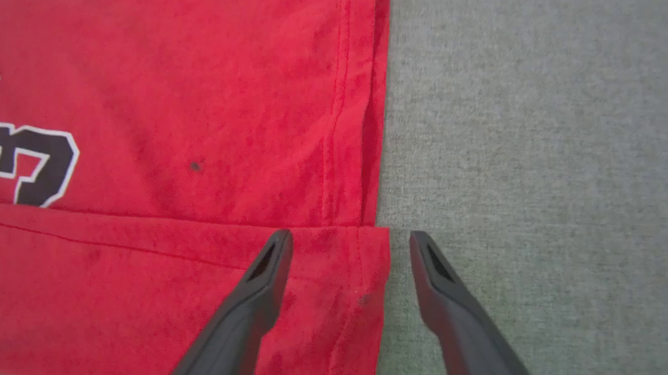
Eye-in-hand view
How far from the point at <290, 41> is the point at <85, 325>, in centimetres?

Somewhere around 16.2 cm.

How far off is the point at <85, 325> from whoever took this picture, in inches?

It's 5.0 in away.

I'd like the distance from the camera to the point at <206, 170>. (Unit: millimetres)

Roughly 147 mm from the viewpoint.

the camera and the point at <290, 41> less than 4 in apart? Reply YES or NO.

NO

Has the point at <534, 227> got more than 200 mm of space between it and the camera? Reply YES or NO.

NO

